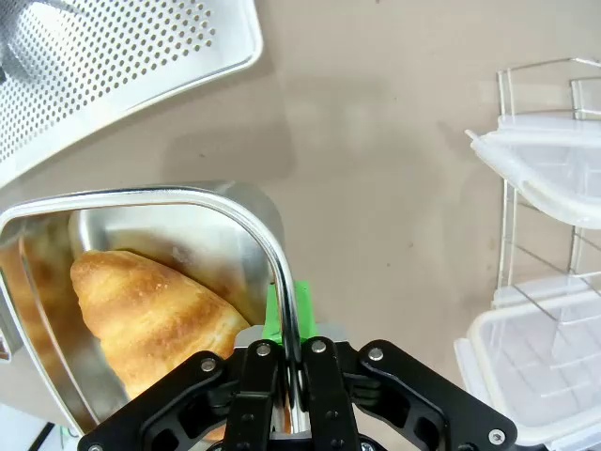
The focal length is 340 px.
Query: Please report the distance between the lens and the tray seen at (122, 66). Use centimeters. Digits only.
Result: 26.0
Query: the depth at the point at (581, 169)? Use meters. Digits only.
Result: 0.246
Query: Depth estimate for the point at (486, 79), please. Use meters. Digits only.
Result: 0.240
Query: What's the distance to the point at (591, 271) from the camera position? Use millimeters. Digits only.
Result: 273
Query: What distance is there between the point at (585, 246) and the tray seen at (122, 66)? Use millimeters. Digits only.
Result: 493
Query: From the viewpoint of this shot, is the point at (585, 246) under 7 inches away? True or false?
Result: False.
